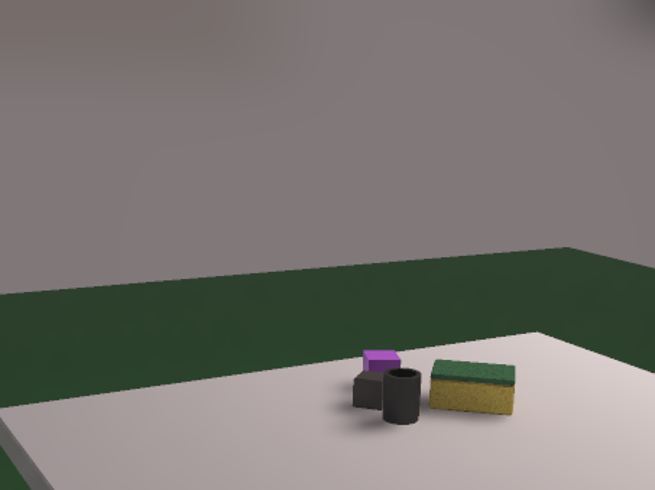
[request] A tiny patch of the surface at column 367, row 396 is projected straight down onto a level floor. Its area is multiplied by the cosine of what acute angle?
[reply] 90 degrees
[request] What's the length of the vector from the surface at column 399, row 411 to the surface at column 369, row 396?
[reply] 5 centimetres
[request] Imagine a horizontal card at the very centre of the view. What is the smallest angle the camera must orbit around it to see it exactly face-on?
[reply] 80 degrees
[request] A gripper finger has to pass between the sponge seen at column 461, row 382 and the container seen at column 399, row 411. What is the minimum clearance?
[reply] 3 centimetres
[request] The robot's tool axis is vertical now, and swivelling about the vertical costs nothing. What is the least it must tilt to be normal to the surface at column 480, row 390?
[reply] 89 degrees
